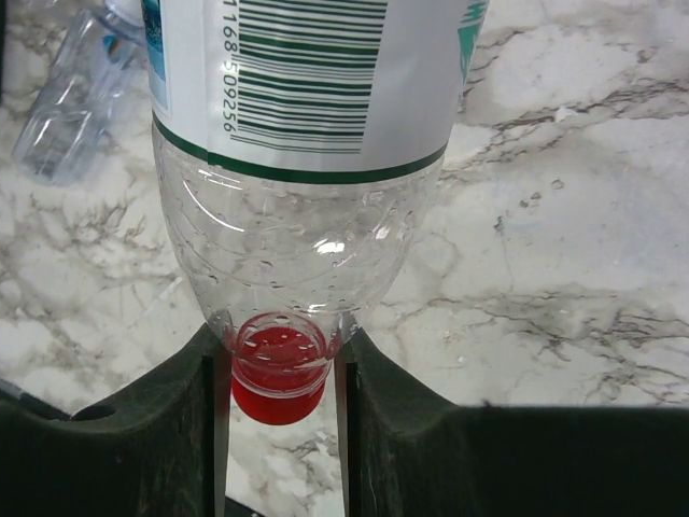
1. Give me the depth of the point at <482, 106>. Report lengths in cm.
The camera is 27.3 cm from the point at <482, 106>.
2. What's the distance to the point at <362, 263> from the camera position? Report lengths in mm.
90 mm or so.
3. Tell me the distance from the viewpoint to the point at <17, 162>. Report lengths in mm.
Close to 378 mm.
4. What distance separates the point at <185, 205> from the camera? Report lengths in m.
That's 0.083 m.
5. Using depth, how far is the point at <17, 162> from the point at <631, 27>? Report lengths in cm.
Roughly 44.6 cm.
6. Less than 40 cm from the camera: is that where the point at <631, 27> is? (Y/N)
Y
